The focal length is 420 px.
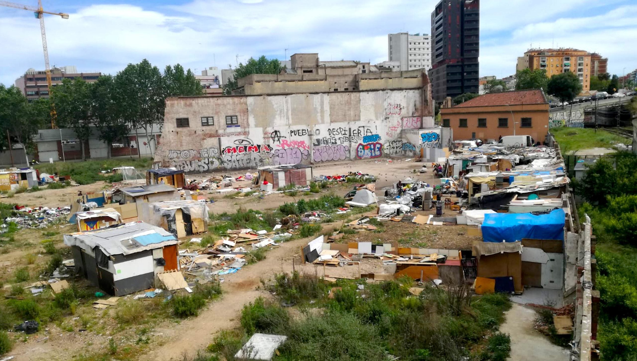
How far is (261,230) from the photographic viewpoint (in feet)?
63.2

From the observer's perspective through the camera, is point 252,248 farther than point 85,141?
No

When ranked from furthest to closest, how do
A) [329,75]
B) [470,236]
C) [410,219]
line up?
[329,75]
[410,219]
[470,236]

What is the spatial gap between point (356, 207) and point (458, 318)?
43.2 feet

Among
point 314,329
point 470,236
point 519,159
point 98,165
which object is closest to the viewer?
point 314,329

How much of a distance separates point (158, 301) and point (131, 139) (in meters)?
56.1

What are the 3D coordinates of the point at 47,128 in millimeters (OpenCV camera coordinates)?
(-45472, -8723, 70688)

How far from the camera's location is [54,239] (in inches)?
761

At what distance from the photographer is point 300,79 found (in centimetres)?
5169

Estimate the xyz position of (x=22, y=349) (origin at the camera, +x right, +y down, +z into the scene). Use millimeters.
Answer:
(-6744, 3846, 9594)

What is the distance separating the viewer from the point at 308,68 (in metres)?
63.8

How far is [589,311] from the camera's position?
722 centimetres

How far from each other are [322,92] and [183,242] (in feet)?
93.8

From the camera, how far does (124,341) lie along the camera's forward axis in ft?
31.8

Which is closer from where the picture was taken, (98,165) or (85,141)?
(98,165)

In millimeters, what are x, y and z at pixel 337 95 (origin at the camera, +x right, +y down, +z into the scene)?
(1957, -8840, 43906)

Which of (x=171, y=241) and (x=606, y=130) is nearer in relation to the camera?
(x=171, y=241)

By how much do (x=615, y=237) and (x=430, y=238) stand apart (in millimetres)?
6911

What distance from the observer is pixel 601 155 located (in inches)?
1088

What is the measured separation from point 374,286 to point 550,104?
72.1m

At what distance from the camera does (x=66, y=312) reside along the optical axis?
11328mm

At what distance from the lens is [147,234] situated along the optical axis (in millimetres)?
13086

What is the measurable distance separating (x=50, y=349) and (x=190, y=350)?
3256 mm
